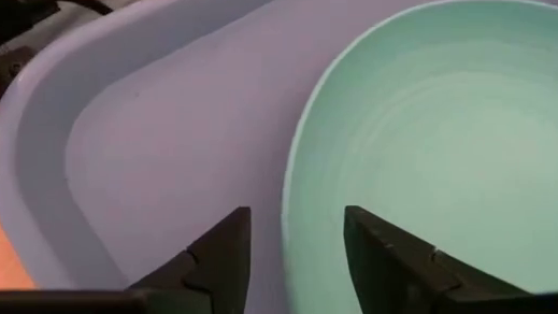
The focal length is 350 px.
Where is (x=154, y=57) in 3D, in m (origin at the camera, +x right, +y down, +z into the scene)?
(-0.065, -0.052, 0.179)

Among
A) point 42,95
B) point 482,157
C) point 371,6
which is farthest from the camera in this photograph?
point 371,6

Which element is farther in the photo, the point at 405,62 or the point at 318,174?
the point at 405,62

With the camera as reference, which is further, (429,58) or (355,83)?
(429,58)

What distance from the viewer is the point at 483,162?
177 millimetres

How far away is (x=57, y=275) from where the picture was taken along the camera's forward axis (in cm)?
11.7

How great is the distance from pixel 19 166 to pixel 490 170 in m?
0.211

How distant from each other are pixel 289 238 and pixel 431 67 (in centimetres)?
12.5

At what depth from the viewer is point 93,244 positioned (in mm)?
136

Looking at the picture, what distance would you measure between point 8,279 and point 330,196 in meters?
0.134

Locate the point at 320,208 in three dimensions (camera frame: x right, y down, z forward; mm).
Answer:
(17, 21, 144)

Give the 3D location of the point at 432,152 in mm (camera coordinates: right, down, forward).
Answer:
(75, -2, 174)

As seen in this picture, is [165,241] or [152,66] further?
[152,66]

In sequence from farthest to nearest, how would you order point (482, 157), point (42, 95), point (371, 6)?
point (371, 6) > point (482, 157) > point (42, 95)

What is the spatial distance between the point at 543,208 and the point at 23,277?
0.769ft

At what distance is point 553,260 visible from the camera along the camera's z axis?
0.162 metres

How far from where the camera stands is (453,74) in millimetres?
189

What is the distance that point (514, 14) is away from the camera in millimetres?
185

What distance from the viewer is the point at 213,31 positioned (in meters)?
0.194

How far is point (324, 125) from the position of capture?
5.88 inches

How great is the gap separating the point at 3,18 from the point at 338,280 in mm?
179

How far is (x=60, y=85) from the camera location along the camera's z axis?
15.1 centimetres
